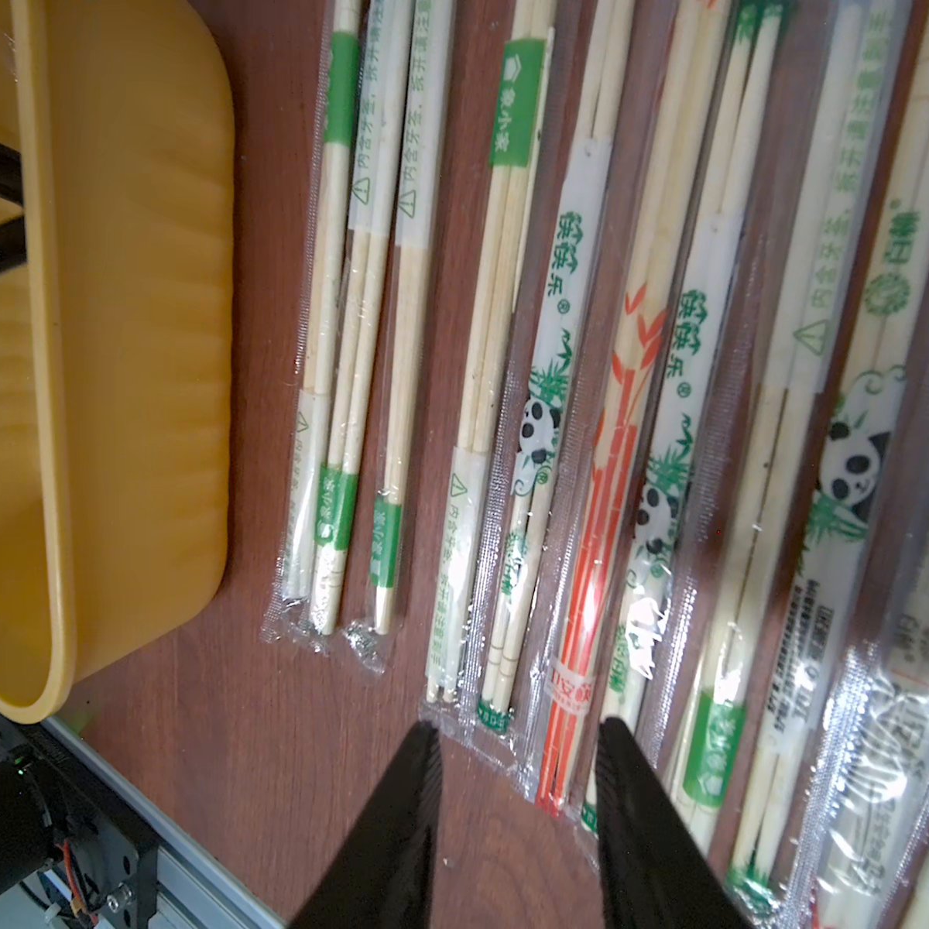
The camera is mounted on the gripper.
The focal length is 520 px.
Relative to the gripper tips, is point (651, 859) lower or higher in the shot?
lower
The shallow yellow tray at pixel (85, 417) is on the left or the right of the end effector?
left
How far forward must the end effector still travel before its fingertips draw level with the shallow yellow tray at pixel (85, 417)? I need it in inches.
2.8 in
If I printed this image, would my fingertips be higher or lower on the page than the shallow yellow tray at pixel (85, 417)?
lower
